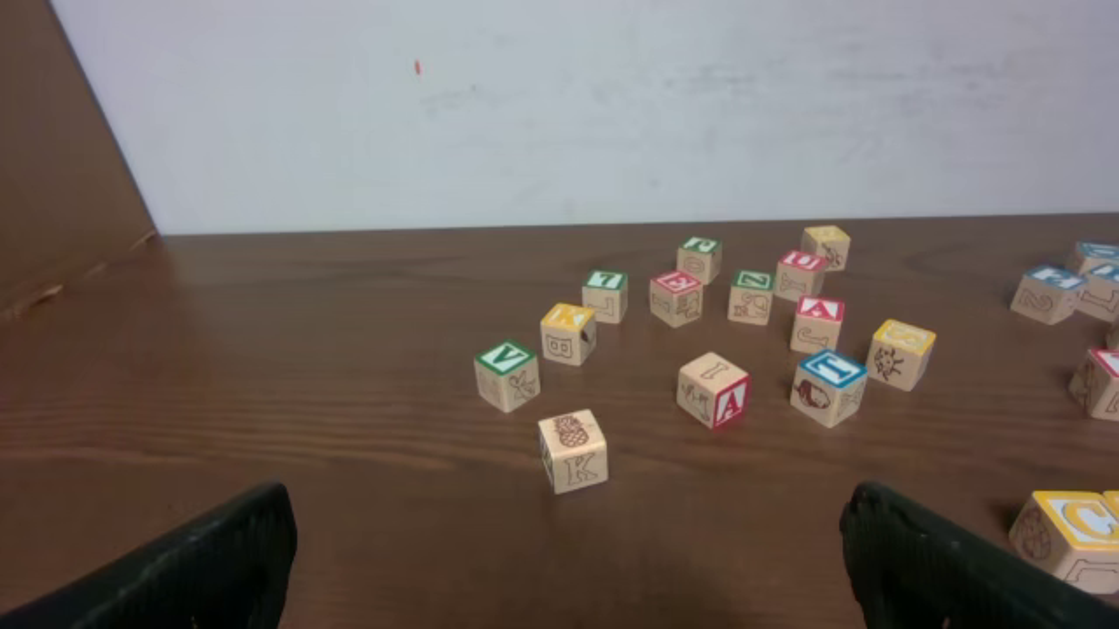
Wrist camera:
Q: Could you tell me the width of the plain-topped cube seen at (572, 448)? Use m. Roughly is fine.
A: approx. 0.03 meters
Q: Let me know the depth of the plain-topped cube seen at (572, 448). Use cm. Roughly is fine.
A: approx. 29 centimeters
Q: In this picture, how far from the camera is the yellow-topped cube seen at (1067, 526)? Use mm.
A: approx. 238 millimeters
